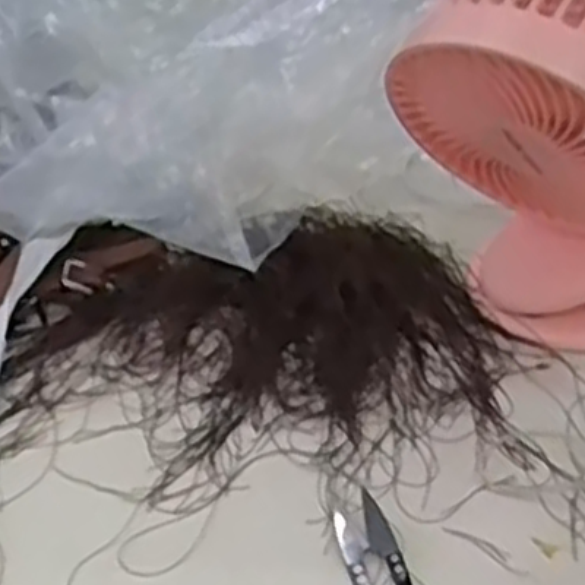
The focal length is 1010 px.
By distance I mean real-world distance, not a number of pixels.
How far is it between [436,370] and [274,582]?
0.434ft

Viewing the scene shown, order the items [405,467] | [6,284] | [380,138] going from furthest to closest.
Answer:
[380,138], [6,284], [405,467]

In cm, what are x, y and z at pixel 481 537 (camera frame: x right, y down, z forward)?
(8.0, 10.4, 42.1)

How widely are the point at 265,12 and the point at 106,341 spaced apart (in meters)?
0.186

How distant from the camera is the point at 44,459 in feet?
1.501

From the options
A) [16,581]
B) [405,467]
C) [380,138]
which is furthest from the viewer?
[380,138]

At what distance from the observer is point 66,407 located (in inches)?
18.76

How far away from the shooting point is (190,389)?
482mm

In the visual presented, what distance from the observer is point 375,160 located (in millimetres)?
576

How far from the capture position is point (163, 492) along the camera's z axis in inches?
17.40

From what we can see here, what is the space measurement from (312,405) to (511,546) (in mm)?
113

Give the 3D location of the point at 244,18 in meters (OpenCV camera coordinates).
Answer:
(-0.019, -0.111, 0.414)

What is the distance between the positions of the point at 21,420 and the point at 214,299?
0.362ft

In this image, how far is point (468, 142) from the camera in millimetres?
463

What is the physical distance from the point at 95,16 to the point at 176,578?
0.261m

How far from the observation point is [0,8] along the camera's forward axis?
448 mm

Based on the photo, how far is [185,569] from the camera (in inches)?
16.25

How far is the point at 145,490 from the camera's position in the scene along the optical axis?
0.441 meters

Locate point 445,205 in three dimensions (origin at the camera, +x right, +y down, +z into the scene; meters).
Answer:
(0.089, -0.051, 0.589)

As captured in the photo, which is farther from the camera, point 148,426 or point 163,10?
point 163,10

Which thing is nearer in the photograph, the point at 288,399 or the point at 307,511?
the point at 307,511

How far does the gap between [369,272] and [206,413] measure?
10.7cm
